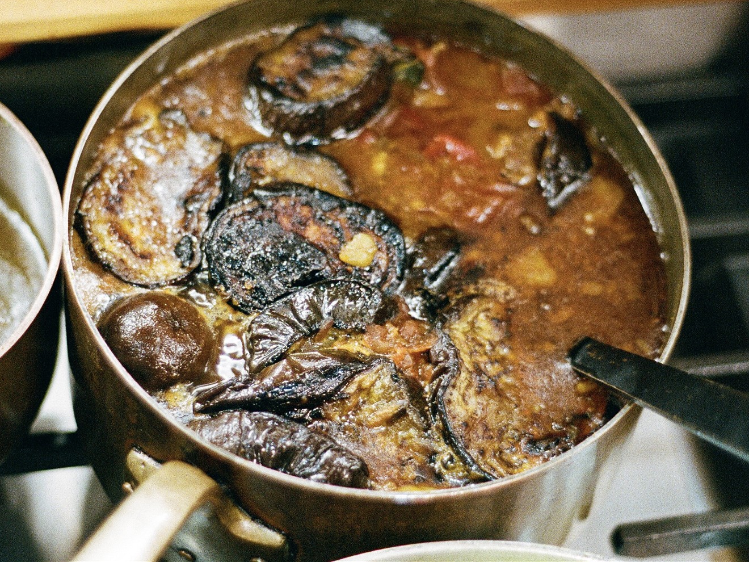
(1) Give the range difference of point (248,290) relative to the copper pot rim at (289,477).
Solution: about 8.5 cm
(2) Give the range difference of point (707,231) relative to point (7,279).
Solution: about 11.7 cm
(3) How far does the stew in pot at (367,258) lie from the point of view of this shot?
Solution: about 60.8 cm
